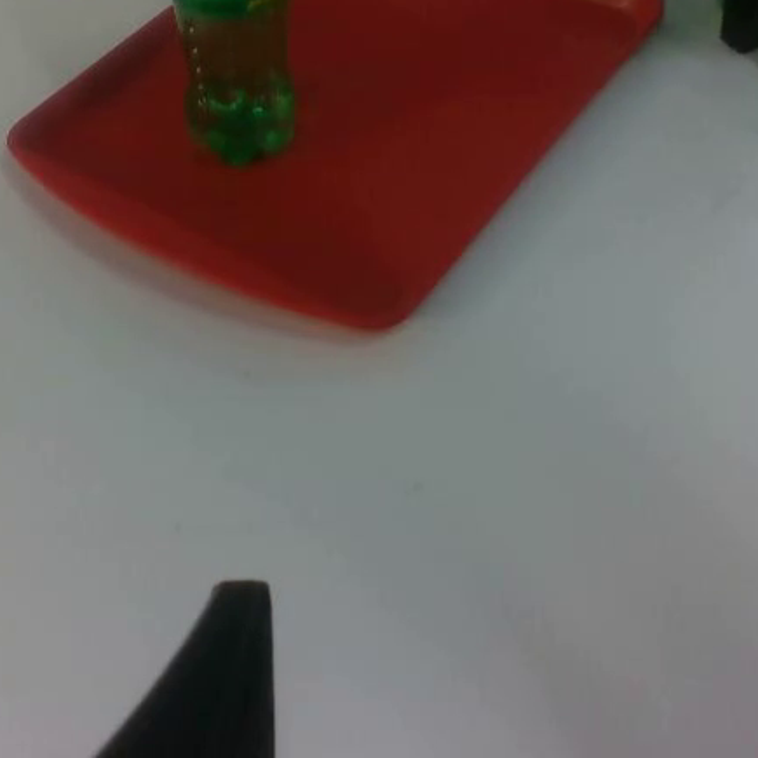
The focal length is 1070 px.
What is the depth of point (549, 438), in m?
0.48
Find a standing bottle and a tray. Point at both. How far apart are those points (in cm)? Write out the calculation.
Standing bottle: at (237, 44), depth ≈ 53.7 cm
Tray: at (469, 183), depth ≈ 58.3 cm
Difference in the image plane ≈ 13.8 cm
Depth difference = 58.3 - 53.7 = 4.6 cm
Total distance = √(difference in the image plane² + depth difference²) = √(13.8² + 4.6²) = 14.5 cm
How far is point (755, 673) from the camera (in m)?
0.41
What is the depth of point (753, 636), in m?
0.42
